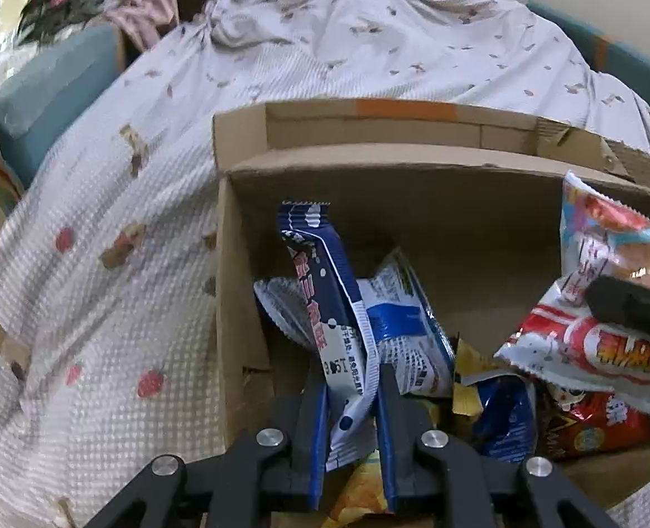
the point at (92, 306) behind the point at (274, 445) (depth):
19cm
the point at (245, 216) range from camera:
16cm
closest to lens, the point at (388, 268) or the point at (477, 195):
The point at (477, 195)
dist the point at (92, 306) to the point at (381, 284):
25cm
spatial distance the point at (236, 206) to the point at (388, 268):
9cm
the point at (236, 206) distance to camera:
15cm
